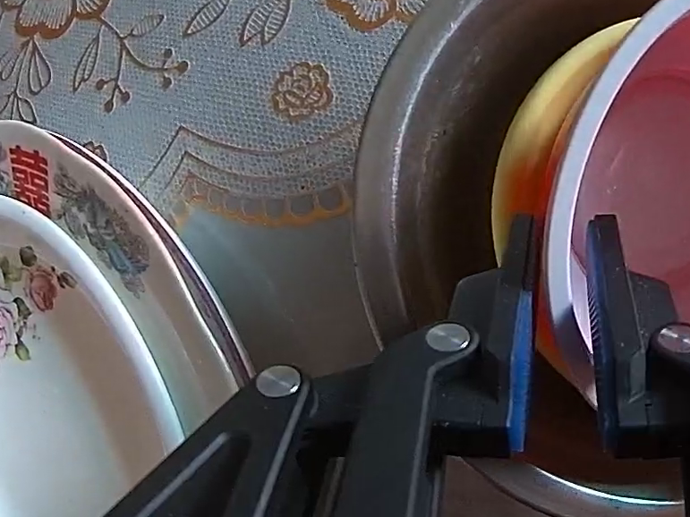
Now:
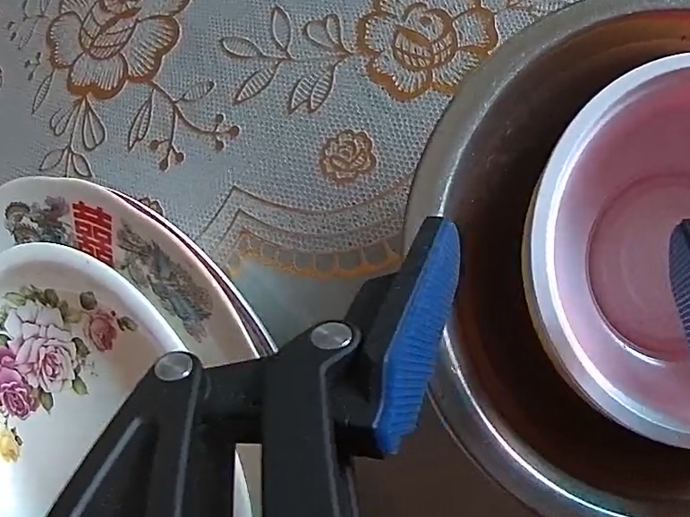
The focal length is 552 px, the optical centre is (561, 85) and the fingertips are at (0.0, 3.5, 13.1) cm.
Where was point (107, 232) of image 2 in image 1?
[44, 178]
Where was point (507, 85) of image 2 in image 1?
[475, 7]
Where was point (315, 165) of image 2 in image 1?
[267, 102]
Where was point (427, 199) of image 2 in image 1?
[383, 134]
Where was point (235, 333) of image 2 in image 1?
[174, 286]
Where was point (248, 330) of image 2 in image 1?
[187, 283]
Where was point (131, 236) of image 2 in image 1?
[67, 181]
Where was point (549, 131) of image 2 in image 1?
[523, 57]
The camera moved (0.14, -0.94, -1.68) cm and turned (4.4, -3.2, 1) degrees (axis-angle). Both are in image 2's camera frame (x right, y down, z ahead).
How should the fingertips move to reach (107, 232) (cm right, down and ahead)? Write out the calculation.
In image 1: (44, 178)
Lens distortion: too large to triangulate
Depth ≈ 13.0 cm
Right of the camera ≈ -14.9 cm
Down from the camera ≈ 4.8 cm
From the fingertips = (right, down, depth) - fingertips = (-14.9, 4.8, 13.0) - (0.0, 3.5, 13.1) = (-14.9, 1.3, -0.1) cm
Between the fingers? no
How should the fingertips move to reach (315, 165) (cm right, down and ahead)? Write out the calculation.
In image 1: (267, 102)
Lens distortion: too large to triangulate
Depth ≈ 19.0 cm
Right of the camera ≈ -9.2 cm
Down from the camera ≈ 3.0 cm
From the fingertips = (right, down, depth) - fingertips = (-9.2, 3.0, 19.0) - (0.0, 3.5, 13.1) = (-9.2, -0.5, 5.9) cm
Between the fingers? no
